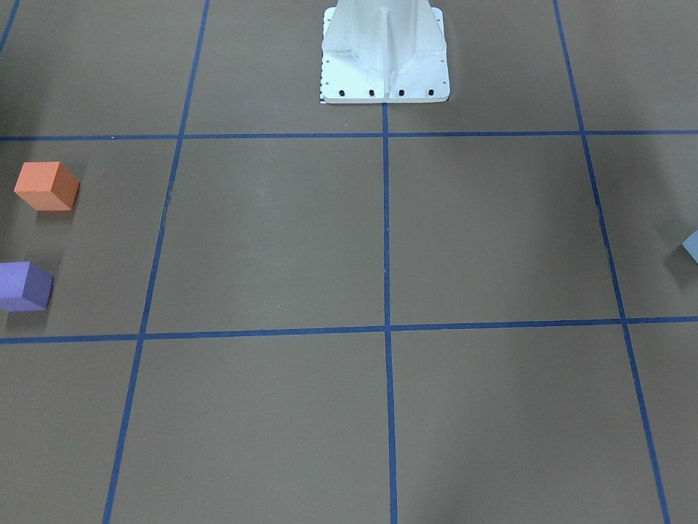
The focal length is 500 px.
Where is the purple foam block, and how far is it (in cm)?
(14, 287), 76.9 cm
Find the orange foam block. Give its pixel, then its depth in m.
(46, 185), 0.842 m
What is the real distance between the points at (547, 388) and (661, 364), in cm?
19.8
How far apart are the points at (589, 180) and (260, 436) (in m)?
0.739
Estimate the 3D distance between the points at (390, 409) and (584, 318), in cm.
36.0
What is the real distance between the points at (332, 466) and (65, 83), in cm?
92.4
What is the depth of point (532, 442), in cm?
76.5
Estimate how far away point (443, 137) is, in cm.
100.3
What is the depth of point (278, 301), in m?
0.842
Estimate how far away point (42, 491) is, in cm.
71.2
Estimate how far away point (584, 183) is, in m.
0.970
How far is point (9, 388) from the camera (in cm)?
76.5
